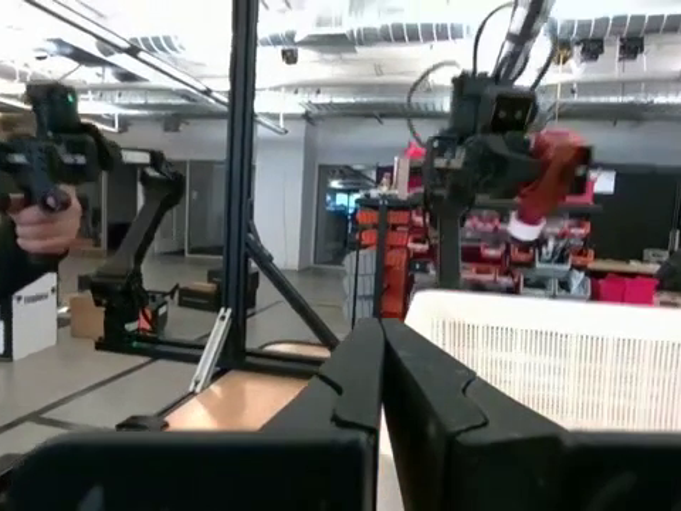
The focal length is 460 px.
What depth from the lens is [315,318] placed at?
0.772 m

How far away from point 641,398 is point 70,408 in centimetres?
284.8

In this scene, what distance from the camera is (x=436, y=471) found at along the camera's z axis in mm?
64

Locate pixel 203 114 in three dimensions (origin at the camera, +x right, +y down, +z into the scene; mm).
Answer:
(-1482, -1527, 4946)

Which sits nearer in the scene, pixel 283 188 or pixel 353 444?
pixel 353 444

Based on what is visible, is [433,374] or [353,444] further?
[433,374]

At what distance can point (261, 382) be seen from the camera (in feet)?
2.440

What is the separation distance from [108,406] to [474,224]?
2216 millimetres

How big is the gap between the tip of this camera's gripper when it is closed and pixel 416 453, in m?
0.038

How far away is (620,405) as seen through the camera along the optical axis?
366 millimetres

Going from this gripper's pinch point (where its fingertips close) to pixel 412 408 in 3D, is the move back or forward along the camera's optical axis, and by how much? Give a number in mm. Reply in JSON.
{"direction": "back", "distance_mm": 35}

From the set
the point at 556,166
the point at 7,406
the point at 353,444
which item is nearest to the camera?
the point at 353,444

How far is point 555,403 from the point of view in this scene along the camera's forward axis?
375mm

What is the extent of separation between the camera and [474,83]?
1.766 feet

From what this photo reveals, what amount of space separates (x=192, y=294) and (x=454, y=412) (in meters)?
4.751

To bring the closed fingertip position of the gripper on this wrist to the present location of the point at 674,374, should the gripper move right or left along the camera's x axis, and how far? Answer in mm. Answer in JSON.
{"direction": "right", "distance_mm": 250}

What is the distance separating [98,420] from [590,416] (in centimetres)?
258.9

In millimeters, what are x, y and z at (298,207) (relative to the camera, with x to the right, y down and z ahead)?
(-465, -526, 5102)

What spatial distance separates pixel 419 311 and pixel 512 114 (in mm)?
267

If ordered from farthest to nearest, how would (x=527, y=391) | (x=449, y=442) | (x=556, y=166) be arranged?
(x=556, y=166), (x=527, y=391), (x=449, y=442)

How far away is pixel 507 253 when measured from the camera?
218.3cm

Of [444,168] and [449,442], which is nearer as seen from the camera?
[449,442]

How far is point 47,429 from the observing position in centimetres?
226.5

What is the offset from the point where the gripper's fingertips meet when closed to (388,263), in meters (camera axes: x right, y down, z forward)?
(0.266, 0.026, 2.572)

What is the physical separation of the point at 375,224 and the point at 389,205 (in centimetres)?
15.4

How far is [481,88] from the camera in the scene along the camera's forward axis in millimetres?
532

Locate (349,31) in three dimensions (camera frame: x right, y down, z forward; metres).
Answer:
(0.068, -1.682, 3.462)
